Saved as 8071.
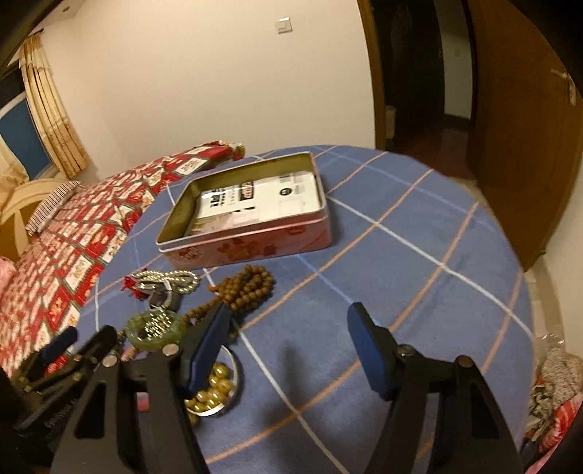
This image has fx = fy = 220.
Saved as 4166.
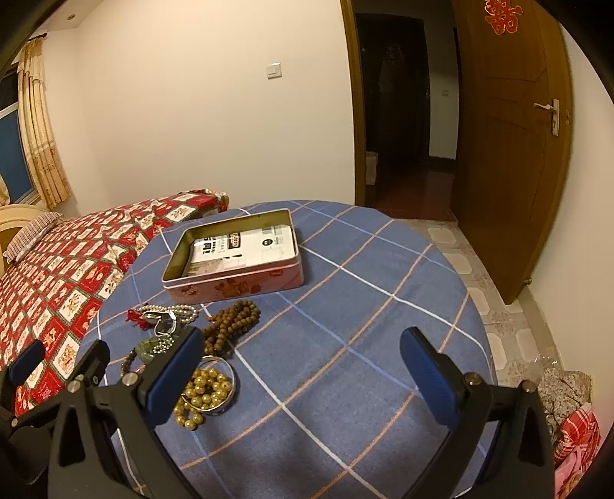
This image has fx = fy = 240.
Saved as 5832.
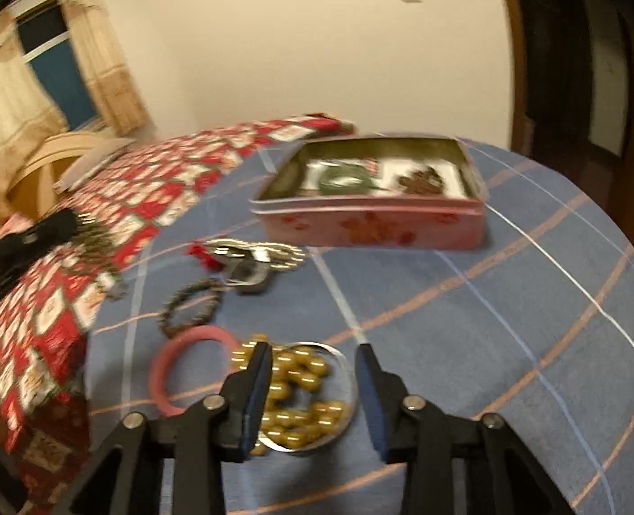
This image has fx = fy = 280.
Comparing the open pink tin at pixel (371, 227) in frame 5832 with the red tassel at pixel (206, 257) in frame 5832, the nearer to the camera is the open pink tin.
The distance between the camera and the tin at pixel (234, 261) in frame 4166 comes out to 37.6 cm.
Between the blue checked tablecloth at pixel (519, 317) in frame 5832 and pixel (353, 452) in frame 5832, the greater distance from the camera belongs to the blue checked tablecloth at pixel (519, 317) in frame 5832.
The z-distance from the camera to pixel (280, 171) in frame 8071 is 32.6 cm.
